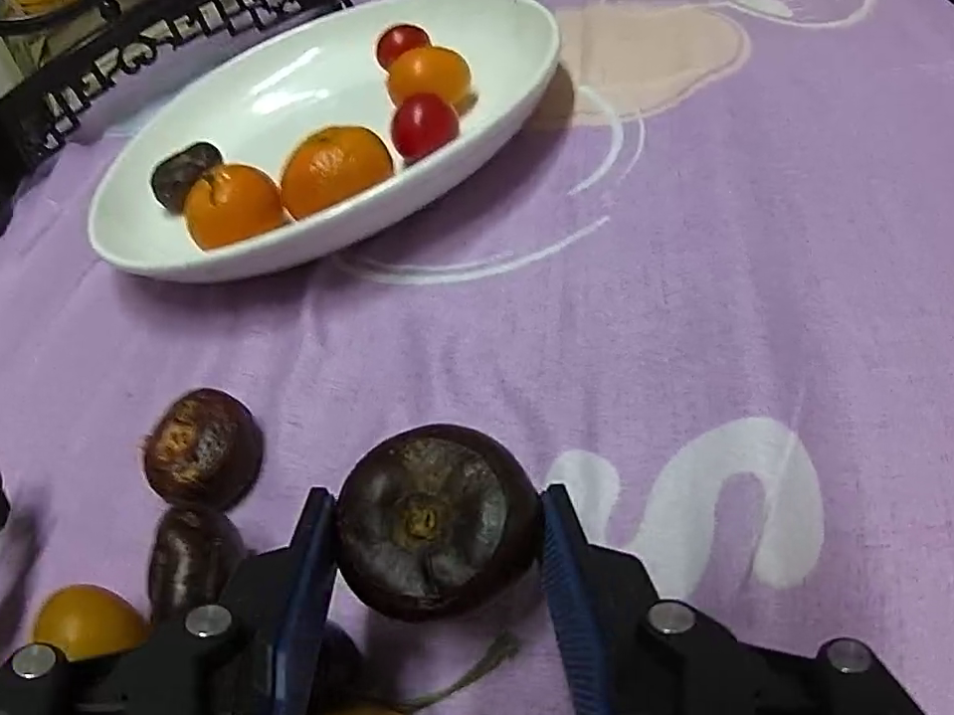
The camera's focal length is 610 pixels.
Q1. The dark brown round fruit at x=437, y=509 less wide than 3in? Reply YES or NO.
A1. YES

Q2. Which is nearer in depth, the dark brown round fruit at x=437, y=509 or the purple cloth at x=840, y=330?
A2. the dark brown round fruit

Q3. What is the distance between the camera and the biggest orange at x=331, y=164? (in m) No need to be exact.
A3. 0.22m

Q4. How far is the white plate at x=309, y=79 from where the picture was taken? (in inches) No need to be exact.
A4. 14in

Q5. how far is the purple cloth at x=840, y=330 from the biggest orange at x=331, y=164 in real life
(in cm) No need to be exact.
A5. 18cm

